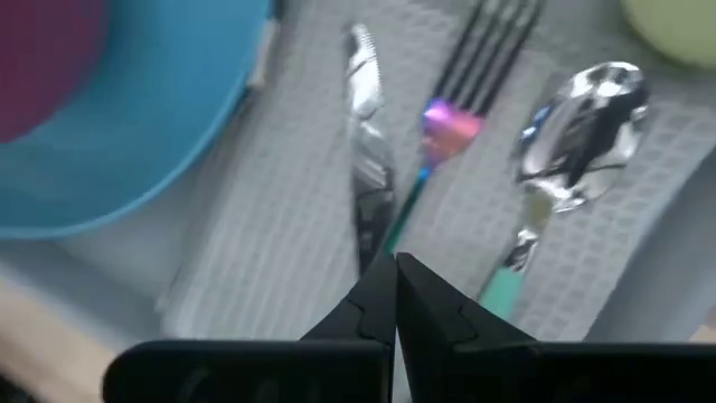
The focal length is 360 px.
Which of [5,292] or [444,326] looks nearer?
[444,326]

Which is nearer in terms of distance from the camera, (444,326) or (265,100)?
(444,326)

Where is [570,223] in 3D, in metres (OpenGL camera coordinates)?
(0.084, -0.008, -0.144)

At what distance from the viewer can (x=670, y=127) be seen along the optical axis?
0.14 meters

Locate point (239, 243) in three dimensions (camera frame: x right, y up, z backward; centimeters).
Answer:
(-5.7, -1.9, -17.3)

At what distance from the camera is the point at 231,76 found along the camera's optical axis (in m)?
0.16

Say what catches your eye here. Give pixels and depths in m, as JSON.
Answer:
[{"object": "knife", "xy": [367, 169], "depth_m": 0.156}, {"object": "grey napkin", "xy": [280, 214], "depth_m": 0.167}, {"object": "fork", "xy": [476, 67], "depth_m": 0.147}, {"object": "spoon", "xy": [575, 118], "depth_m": 0.141}]

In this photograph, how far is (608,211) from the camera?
0.14 m

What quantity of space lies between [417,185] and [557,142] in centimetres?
5.7

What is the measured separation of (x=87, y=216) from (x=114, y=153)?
32 mm

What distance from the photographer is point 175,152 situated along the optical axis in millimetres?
166

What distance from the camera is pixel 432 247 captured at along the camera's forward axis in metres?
0.15

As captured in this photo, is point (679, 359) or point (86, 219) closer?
point (679, 359)

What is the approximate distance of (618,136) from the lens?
0.14 metres

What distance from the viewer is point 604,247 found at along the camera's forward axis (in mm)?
143

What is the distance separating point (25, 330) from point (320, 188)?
207 mm

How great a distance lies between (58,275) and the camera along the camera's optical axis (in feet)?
0.61

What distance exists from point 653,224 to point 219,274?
0.618ft
